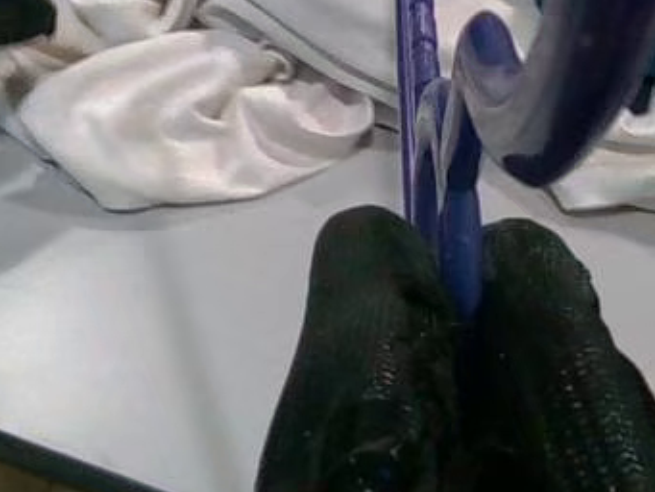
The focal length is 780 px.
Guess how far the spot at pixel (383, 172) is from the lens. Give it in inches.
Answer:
12.1 inches
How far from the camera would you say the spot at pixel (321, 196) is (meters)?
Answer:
0.293 meters
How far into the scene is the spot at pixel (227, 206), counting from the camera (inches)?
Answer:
11.2 inches
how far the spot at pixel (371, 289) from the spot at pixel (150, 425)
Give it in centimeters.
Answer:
16.5 centimeters
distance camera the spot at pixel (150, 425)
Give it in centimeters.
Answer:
22.1 centimeters
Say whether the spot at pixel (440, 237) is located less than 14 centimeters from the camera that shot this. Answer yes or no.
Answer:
Yes
